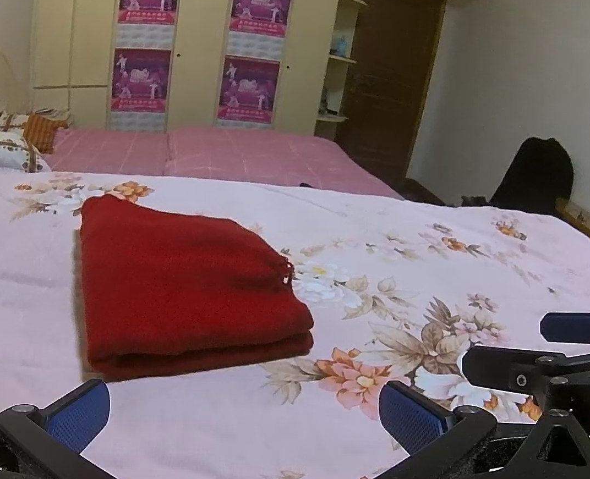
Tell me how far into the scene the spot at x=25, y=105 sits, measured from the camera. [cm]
212.8 cm
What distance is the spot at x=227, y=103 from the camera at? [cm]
278.7 cm
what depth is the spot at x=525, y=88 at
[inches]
101.9 in
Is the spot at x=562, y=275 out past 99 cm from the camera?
nope
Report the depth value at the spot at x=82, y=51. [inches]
90.5 in
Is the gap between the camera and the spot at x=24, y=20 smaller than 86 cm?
nope
